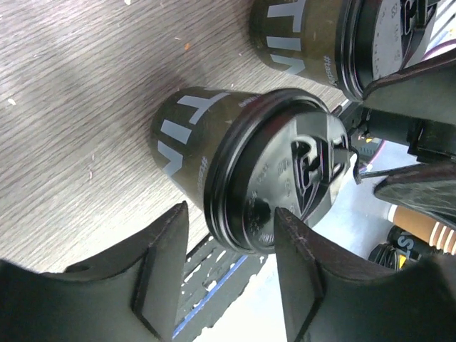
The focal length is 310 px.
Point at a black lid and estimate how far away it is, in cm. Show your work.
Position in the image: (282, 170)
Endpoints: (240, 251), (312, 96)
Apparent span = sqrt((312 - 240)^2 + (251 - 96)^2) = 171 px
Actual span: about 8.0 cm
Depth = focal length * actual span / apparent span = 310 * 8.0 / 171 = 14.5 cm
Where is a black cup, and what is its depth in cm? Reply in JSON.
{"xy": [249, 149], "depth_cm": 12.8}
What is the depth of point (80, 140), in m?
0.175
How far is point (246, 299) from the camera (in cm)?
36.1
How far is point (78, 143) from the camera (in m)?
0.175
